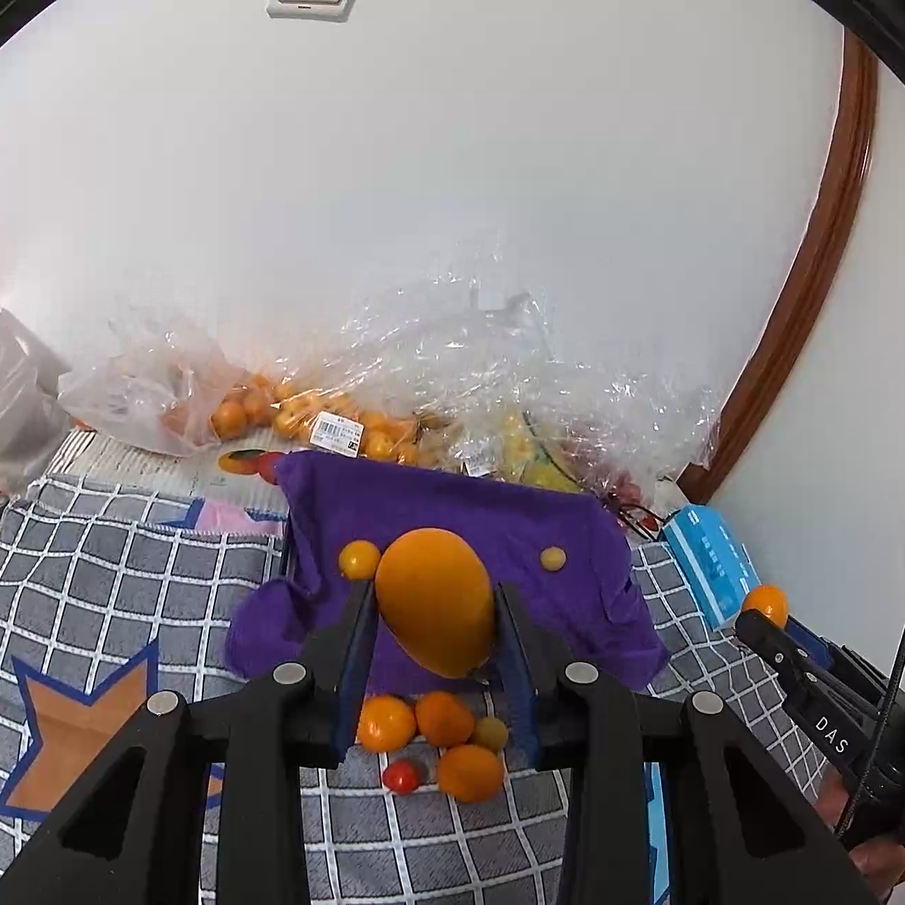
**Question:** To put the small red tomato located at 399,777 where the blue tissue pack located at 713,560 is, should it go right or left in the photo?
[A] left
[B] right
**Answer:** B

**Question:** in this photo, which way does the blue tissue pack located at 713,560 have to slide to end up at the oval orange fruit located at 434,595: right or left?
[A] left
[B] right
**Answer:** A

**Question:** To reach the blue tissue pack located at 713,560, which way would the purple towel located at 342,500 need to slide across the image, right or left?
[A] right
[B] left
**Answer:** A

